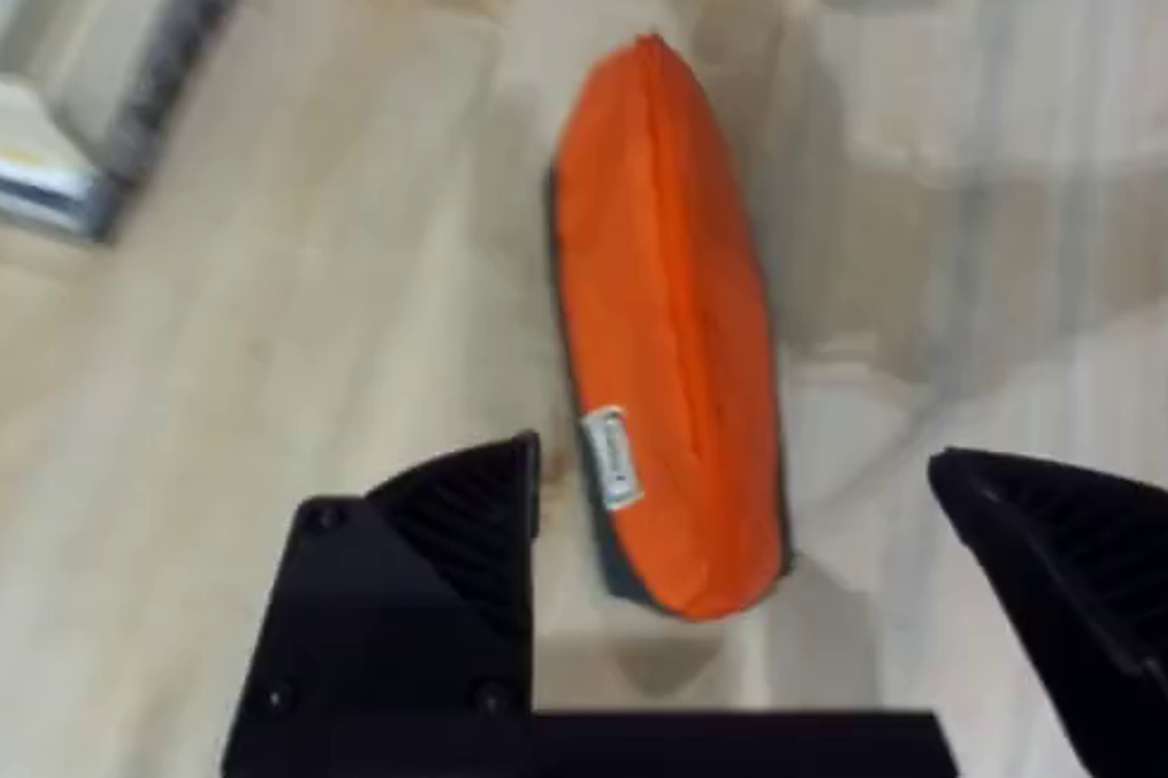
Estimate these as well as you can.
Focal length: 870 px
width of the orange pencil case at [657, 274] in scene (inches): 3
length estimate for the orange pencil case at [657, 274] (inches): 9
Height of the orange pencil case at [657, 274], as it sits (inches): 4
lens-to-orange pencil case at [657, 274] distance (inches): 12
